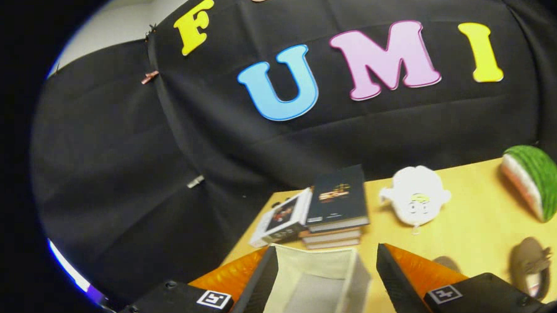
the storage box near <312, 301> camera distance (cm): 33.6
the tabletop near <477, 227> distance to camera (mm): 289
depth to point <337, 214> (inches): 18.5
